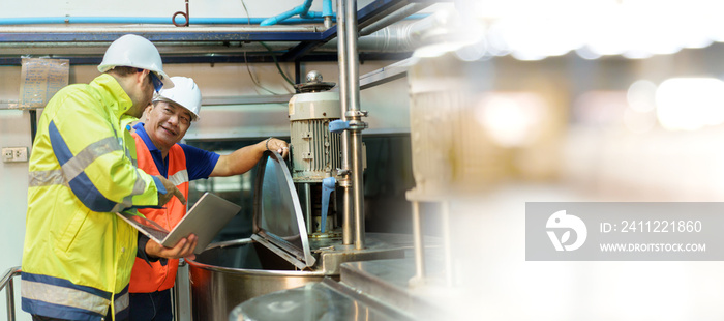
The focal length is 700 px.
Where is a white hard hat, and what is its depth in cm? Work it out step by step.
Position in the image: (134, 57)
Edge pixels: (107, 49), (173, 82)
Apparent span = sqrt((173 - 107)^2 + (82 - 49)^2) = 74 px
Real span: about 23.0 cm
Depth = focal length * real span / apparent span = 700 * 23.0 / 74 = 217.6 cm
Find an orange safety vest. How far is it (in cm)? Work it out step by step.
Position in the image: (162, 217)
Edge pixels: (152, 290), (171, 147)
Apparent span = sqrt((171 - 152)^2 + (290 - 147)^2) = 144 px
Real span: about 51.3 cm
Depth = focal length * real span / apparent span = 700 * 51.3 / 144 = 249.4 cm
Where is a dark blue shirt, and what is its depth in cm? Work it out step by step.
Position in the image: (192, 157)
Edge pixels: (133, 128), (213, 169)
Apparent span = sqrt((213 - 133)^2 + (169 - 128)^2) = 90 px
Real span: about 36.6 cm
Depth = focal length * real span / apparent span = 700 * 36.6 / 90 = 284.7 cm
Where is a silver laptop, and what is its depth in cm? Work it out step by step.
Position in the image: (190, 223)
Edge pixels: (139, 231), (238, 211)
Apparent span = sqrt((238 - 139)^2 + (231 - 211)^2) = 101 px
Real span: about 30.5 cm
Depth = focal length * real span / apparent span = 700 * 30.5 / 101 = 211.4 cm
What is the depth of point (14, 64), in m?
3.262
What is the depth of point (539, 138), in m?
1.323
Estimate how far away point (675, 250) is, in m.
1.313
